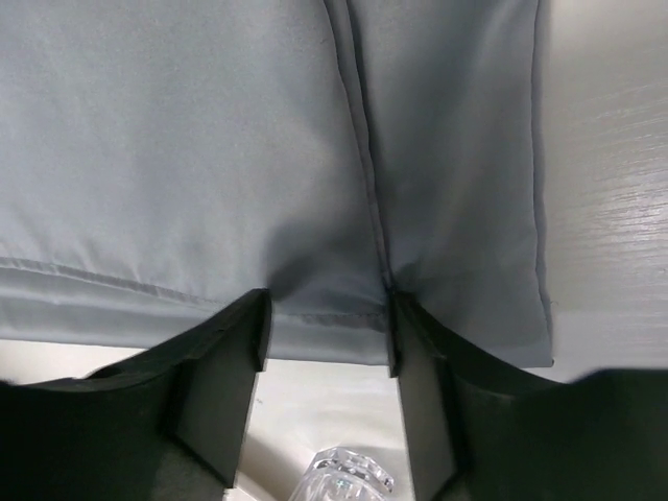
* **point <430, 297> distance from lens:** 144 mm
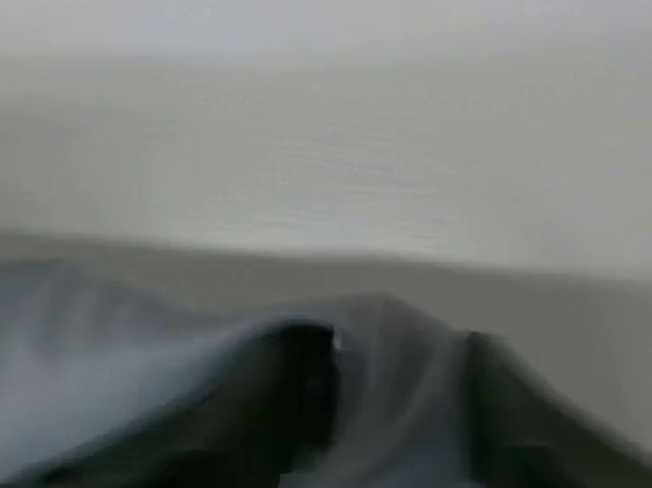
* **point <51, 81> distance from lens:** 416 mm
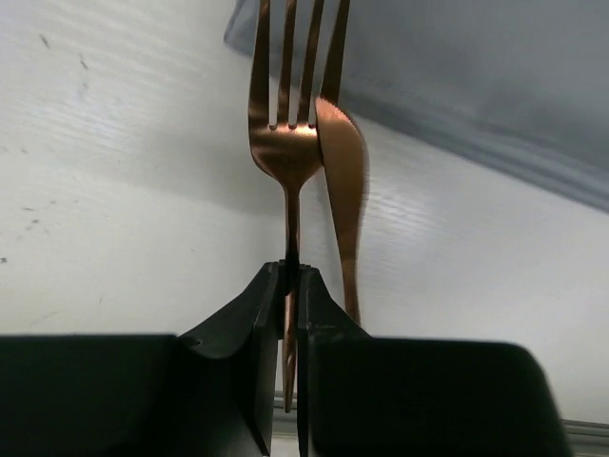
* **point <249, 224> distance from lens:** 172 mm
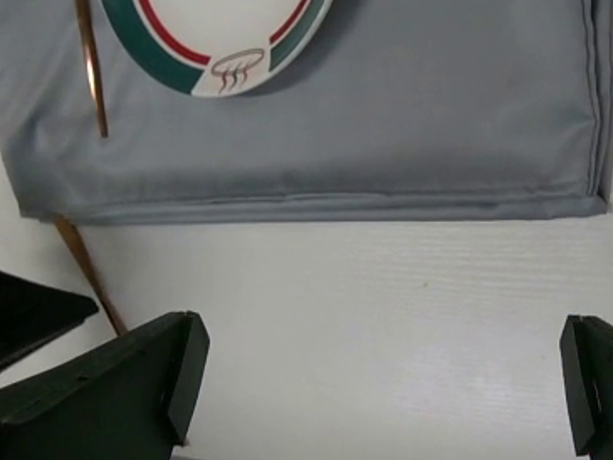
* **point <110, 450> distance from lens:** 115 mm
